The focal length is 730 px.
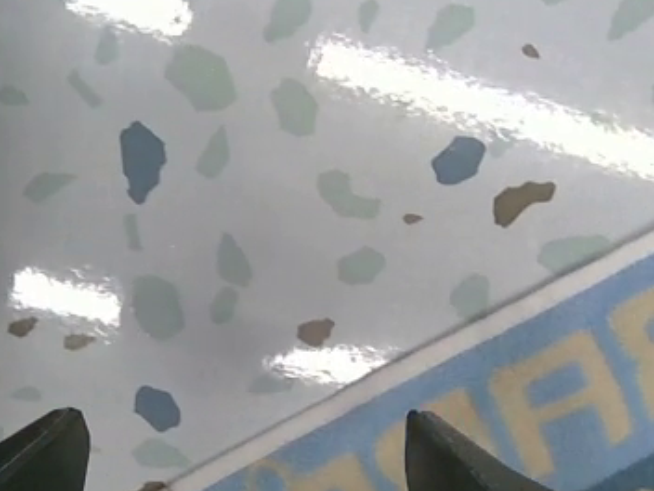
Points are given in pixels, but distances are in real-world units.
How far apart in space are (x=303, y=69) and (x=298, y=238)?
4.6 centimetres

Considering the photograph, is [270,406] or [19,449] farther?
[270,406]

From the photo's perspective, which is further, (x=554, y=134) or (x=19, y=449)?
(x=554, y=134)

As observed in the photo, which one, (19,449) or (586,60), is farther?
(586,60)

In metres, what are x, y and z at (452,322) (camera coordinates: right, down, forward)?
(0.037, 0.023, 0.218)

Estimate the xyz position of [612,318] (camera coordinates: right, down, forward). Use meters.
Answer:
(0.086, 0.022, 0.223)

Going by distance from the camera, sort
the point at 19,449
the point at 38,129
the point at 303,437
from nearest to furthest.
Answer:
the point at 19,449, the point at 38,129, the point at 303,437

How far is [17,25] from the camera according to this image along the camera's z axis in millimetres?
191

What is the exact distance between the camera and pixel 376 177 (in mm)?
208

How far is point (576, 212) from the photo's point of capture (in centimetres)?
21.6

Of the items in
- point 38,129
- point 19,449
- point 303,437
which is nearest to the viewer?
point 19,449

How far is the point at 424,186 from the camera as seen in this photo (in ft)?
0.688

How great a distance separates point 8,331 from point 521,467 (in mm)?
163

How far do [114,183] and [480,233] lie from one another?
0.345 feet

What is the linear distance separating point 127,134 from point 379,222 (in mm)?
75

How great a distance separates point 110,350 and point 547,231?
0.132 m

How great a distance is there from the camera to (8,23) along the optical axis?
0.191 m

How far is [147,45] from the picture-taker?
0.196m

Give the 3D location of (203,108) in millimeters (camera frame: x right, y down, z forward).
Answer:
(-34, -37, 200)

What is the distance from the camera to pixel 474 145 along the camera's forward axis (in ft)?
0.687

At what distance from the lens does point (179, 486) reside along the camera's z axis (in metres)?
0.217

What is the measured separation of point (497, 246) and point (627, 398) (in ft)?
0.216

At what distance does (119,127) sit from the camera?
0.198 m
